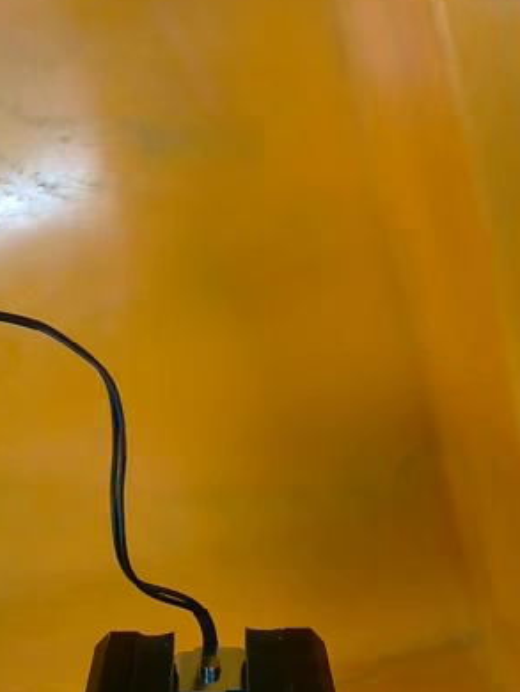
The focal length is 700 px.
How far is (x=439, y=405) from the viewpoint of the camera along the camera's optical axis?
0.643 feet

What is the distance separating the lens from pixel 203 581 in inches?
8.28

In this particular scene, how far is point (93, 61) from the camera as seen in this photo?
6.73 inches

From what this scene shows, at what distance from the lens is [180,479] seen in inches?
7.94

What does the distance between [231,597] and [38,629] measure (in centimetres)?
6.1

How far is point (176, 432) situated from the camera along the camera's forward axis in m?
0.20

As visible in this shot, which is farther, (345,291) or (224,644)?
(224,644)

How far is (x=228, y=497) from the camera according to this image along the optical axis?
0.20 meters

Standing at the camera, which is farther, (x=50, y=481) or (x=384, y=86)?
(x=50, y=481)

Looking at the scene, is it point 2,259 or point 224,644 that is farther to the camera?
point 224,644

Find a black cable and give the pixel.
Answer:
(118, 460)

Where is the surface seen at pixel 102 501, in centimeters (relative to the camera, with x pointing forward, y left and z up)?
(20.3, 4.6, -4.5)

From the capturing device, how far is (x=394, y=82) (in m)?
0.16

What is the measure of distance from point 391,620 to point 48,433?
4.59 inches

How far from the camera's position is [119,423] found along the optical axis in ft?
0.64

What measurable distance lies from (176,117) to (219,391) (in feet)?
0.24

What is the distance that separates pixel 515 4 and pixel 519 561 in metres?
0.12

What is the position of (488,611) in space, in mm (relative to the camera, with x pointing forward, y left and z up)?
(209, -67, -77)
